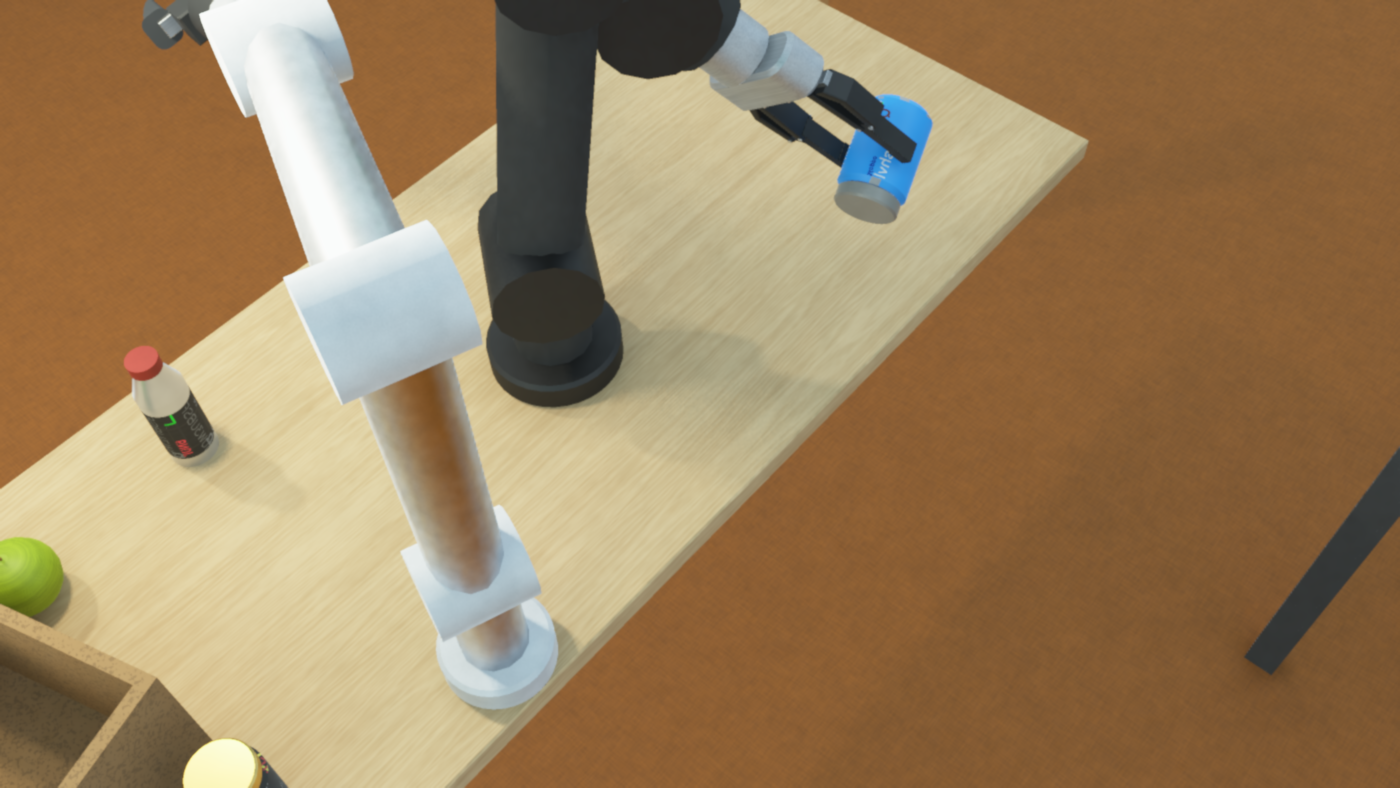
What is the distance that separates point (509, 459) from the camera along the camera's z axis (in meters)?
1.28

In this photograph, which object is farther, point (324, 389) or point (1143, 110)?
point (1143, 110)

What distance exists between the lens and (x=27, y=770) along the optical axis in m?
1.11

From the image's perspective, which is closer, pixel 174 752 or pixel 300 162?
pixel 300 162

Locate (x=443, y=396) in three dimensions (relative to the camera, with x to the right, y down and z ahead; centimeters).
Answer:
(-15.3, 0.1, 78.7)

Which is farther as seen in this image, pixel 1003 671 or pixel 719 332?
pixel 1003 671

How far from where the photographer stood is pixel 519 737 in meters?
2.07

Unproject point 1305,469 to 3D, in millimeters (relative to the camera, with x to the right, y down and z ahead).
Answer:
(1065, 133, 2318)

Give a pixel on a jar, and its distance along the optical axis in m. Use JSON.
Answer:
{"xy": [878, 170], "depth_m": 1.189}

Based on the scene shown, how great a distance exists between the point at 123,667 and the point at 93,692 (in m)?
0.12

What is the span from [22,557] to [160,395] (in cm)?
18.1

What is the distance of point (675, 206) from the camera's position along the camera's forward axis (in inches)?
57.99

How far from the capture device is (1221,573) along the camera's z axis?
220.5 centimetres

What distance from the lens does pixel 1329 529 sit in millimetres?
2248

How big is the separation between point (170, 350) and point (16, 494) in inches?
52.13

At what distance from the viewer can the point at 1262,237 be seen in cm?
263.4

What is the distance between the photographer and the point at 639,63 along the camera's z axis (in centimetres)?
105.9

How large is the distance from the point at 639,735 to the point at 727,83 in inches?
49.00
